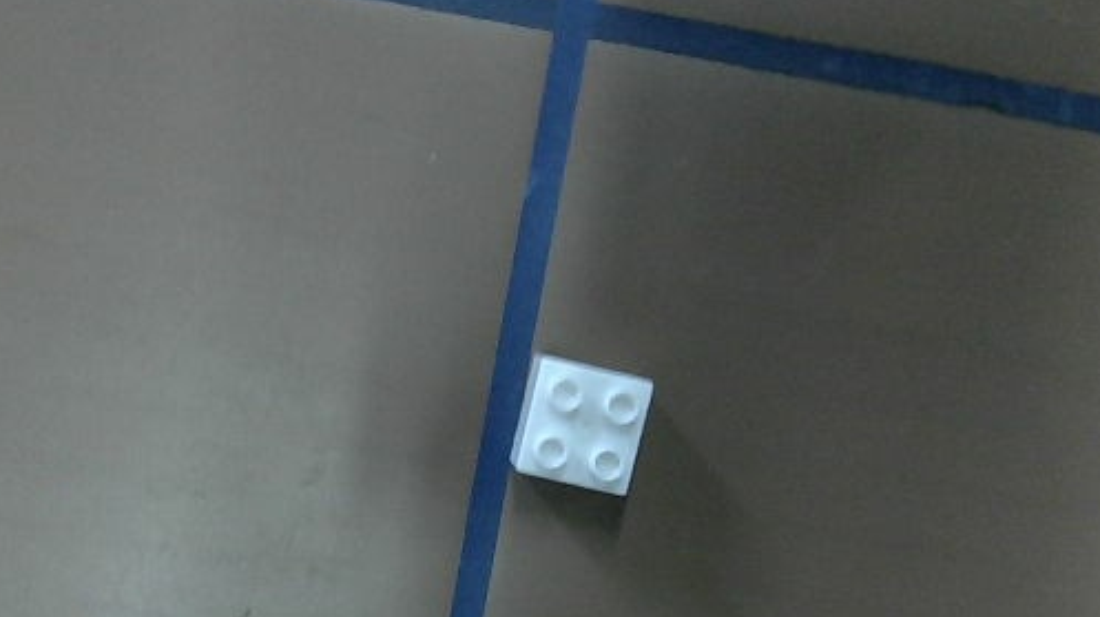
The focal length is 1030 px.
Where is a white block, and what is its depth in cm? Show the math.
Pixel: (585, 412)
Endpoints: (523, 411), (640, 439)
Size in pixels = √((640 − 523)² + (439 − 411)²) = 120 px
Physical size ≈ 3.2 cm
Depth = focal length × physical size / size in pixels = 1030 × 3.2 / 120 = 27.5 cm
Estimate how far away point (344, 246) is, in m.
0.283
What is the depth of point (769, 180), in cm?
27.9
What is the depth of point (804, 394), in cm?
28.4
